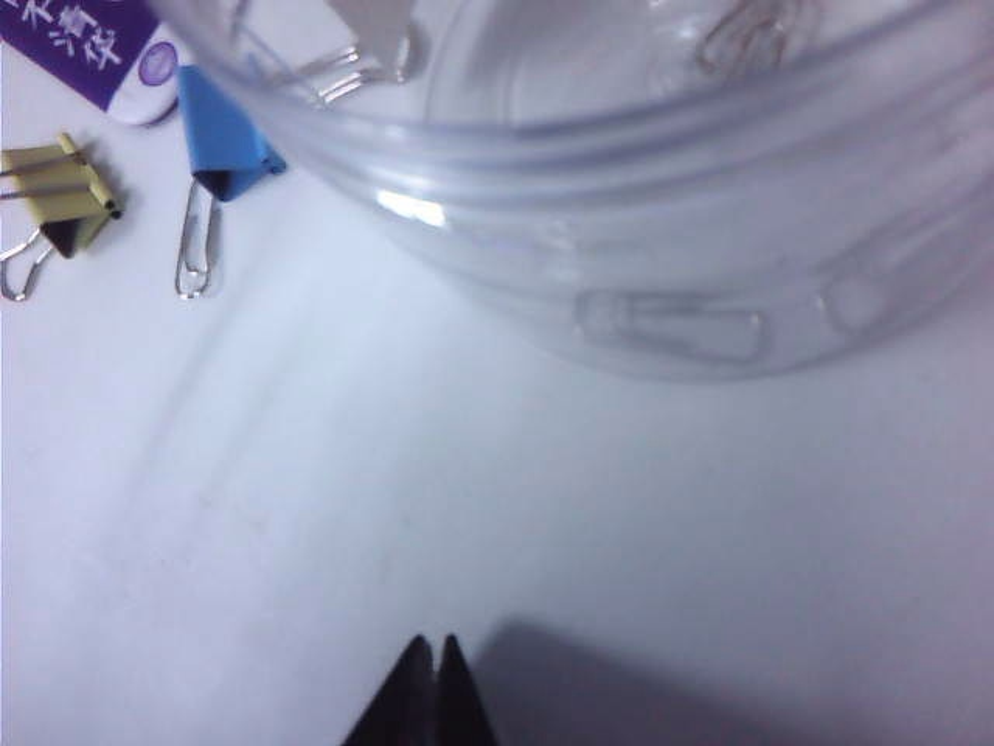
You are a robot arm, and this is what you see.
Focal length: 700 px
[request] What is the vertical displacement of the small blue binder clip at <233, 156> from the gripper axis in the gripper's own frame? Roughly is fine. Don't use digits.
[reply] up by two inches
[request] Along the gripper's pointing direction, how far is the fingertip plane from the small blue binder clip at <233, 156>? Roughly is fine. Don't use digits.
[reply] three inches
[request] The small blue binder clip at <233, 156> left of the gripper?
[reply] yes
